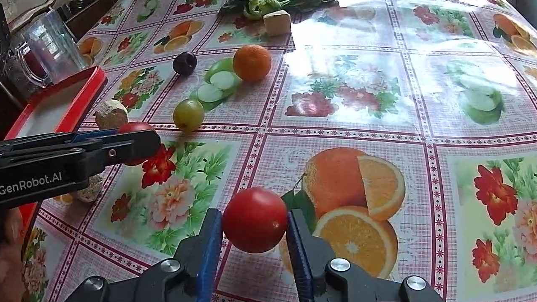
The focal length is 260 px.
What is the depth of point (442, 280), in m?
0.096
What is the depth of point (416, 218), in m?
0.123
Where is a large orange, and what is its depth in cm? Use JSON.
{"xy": [333, 179], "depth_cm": 15.4}
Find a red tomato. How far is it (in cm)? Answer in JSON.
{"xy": [256, 216], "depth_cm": 10.9}
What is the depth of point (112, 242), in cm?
16.1
